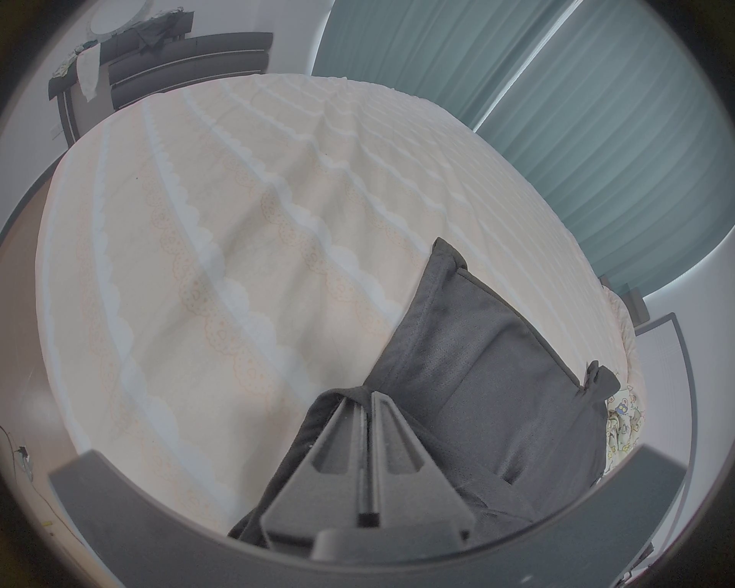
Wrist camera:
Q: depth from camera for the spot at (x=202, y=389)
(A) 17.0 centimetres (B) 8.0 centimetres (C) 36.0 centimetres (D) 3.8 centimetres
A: (B)
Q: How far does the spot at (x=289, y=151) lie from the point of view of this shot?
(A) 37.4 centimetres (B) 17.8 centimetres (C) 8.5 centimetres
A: (B)
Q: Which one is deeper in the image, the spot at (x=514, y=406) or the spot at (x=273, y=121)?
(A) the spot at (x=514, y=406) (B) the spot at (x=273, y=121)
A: (B)
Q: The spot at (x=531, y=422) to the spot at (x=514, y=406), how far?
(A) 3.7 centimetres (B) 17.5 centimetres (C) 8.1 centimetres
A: (A)
